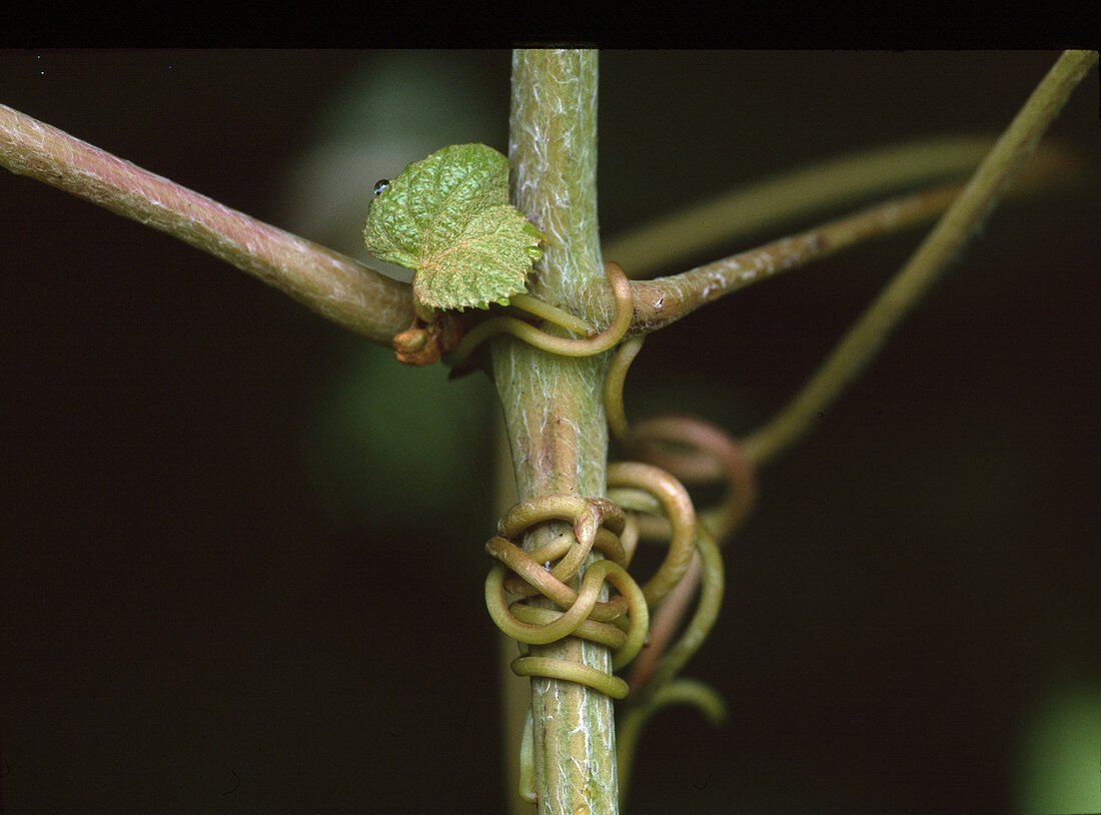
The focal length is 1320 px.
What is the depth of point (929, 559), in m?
0.138
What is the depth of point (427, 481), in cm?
13.3
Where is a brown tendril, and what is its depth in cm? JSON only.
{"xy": [570, 601], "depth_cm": 9.2}
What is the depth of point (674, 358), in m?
0.137
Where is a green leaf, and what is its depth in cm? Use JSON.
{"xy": [453, 228], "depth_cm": 9.4}
